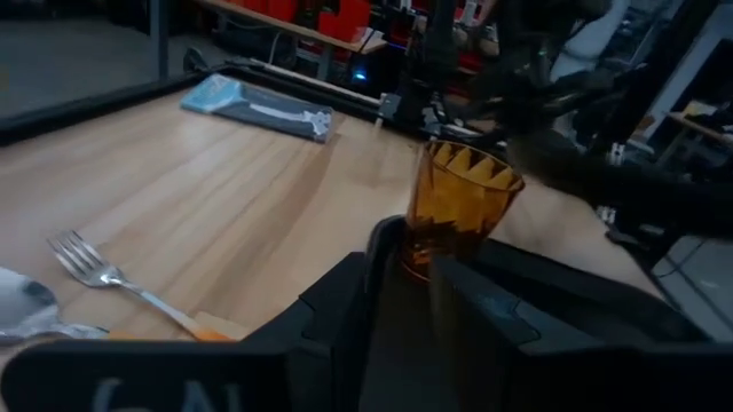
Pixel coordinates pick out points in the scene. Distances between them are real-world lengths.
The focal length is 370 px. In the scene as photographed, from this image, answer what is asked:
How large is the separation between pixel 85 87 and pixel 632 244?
10.670 ft

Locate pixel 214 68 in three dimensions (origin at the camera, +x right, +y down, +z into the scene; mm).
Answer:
(-295, -270, 703)

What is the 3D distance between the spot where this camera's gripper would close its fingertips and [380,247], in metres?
0.251

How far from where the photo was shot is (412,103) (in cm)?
71.0

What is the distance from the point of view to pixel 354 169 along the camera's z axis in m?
0.530

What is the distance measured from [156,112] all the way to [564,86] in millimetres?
519

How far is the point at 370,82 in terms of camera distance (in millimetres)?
2702

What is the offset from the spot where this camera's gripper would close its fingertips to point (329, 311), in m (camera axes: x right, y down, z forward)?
(-0.018, 0.000, -0.040)

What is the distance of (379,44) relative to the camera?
7.752 ft

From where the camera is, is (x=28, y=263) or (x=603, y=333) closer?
(x=28, y=263)

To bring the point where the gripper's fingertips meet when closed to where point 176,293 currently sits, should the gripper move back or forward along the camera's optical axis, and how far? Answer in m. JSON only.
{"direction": "forward", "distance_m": 0.161}

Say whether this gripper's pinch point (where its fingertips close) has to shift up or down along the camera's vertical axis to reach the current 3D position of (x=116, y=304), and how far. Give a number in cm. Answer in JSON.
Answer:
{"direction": "down", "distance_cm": 4.5}

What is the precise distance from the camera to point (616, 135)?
66.3 cm

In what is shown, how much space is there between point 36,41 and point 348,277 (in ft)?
13.938

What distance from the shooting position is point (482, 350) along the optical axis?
0.073 meters

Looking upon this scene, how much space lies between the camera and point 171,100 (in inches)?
21.83

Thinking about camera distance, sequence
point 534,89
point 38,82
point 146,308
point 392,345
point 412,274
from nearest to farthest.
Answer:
point 146,308, point 392,345, point 412,274, point 534,89, point 38,82

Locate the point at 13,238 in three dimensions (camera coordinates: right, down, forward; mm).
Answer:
(-260, 21, 269)

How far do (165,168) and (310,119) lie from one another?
28.2 centimetres

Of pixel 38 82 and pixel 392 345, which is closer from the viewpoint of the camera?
pixel 392 345

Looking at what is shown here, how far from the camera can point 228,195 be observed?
39.2cm

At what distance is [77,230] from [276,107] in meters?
0.404

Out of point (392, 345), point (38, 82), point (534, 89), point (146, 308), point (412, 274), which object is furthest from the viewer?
point (38, 82)

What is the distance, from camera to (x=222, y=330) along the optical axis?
0.256 metres

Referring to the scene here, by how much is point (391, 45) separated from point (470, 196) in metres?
2.520

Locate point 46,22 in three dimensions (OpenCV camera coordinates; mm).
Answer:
(-3076, -1785, 3503)

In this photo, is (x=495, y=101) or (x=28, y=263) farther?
(x=495, y=101)
